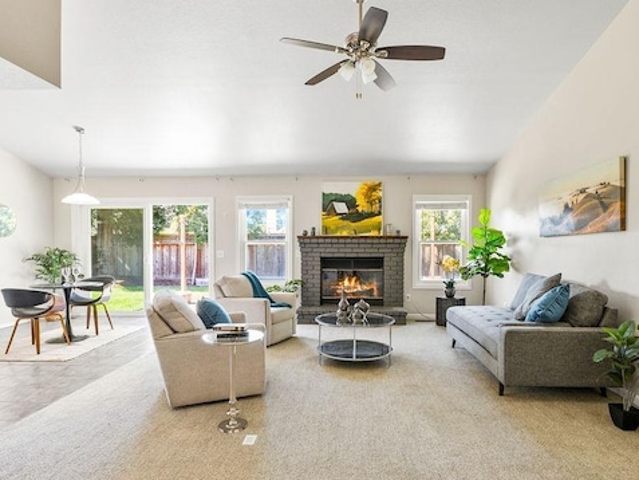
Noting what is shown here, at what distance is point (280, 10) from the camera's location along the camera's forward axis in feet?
12.0

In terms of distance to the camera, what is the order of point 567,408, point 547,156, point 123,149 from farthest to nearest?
point 123,149 → point 547,156 → point 567,408

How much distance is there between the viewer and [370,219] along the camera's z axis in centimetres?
727

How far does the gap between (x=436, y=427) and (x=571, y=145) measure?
3.32 metres

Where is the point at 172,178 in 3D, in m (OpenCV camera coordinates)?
(-2.62, -1.08, 7.68)

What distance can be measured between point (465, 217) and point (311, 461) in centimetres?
579

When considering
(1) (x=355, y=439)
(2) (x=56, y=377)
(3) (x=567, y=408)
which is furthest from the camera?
(2) (x=56, y=377)

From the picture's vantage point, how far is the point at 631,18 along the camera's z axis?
3334 mm

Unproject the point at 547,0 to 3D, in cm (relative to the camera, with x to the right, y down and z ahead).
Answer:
(188, -197, 341)

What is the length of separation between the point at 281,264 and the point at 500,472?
18.6 feet

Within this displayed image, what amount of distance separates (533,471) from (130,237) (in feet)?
24.2

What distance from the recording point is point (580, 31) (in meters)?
3.73

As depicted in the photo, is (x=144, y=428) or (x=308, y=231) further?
(x=308, y=231)

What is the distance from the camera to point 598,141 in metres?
3.81

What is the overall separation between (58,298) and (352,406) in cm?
486

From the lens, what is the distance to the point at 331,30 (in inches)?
151

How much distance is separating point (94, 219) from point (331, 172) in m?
4.41

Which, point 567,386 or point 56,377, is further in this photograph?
point 56,377

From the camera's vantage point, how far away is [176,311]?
10.8 ft

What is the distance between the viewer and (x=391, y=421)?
9.47 feet

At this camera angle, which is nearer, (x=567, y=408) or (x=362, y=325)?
(x=567, y=408)

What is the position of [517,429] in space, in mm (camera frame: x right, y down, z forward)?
(1350, 1289, 2727)

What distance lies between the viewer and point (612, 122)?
141 inches
